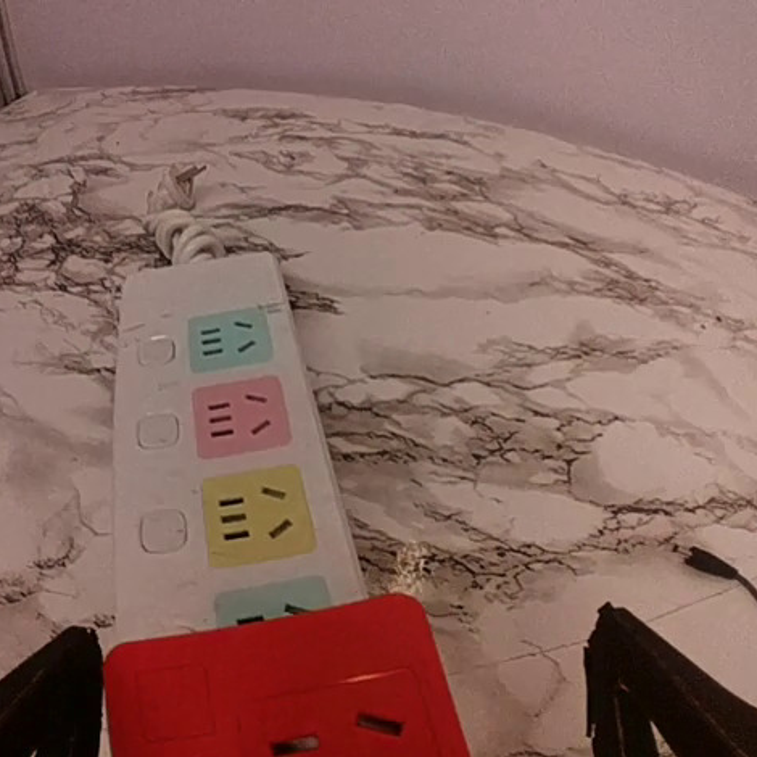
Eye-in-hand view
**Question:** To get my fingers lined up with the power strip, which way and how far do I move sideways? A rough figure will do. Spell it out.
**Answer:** thirty-seven millimetres to the left

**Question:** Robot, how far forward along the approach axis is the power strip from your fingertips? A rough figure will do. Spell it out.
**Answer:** ninety-three millimetres

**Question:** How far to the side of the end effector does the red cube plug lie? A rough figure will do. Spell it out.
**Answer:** ten millimetres to the left

